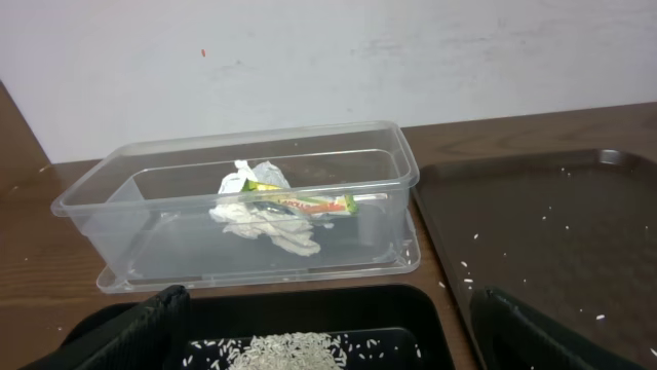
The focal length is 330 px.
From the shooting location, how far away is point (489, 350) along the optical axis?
3.35 inches

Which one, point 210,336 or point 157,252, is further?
point 157,252

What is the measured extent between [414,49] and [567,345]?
21.72 inches

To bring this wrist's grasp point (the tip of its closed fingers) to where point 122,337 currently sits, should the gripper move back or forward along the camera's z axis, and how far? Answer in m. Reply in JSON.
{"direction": "back", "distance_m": 0.025}

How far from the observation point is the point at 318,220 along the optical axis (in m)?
0.29

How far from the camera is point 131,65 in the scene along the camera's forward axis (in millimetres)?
545

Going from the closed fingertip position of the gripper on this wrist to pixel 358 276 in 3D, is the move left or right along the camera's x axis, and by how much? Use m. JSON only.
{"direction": "right", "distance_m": 0.027}

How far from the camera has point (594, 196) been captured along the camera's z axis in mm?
379

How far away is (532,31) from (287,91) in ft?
1.35

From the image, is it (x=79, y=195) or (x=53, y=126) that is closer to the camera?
(x=79, y=195)

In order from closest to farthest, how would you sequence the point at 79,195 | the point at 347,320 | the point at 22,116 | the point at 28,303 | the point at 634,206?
the point at 347,320, the point at 79,195, the point at 28,303, the point at 634,206, the point at 22,116

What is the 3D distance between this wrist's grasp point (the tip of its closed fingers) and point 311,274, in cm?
23.1

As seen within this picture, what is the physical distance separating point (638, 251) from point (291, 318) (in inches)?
12.60

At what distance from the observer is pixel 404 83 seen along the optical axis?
57.2 cm

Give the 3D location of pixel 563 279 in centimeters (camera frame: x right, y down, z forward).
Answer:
(20.2, 8.2, 28.7)

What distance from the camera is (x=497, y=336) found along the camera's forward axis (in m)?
0.08

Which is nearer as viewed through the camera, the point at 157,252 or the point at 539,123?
the point at 157,252

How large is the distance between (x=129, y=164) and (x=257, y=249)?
7.87 inches

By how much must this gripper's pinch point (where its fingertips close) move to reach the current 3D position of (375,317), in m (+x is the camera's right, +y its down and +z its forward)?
(0.036, 0.070, 0.168)

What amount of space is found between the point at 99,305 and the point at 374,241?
0.893ft

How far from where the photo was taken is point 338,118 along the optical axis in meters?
0.60

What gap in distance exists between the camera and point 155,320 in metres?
0.08

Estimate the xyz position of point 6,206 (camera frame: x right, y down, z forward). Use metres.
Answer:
(-0.510, 0.033, 0.519)

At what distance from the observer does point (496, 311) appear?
0.08m

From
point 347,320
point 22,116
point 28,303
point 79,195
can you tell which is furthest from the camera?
point 22,116

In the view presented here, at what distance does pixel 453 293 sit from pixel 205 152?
0.30 metres

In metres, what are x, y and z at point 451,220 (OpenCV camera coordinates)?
(0.134, 0.039, 0.372)
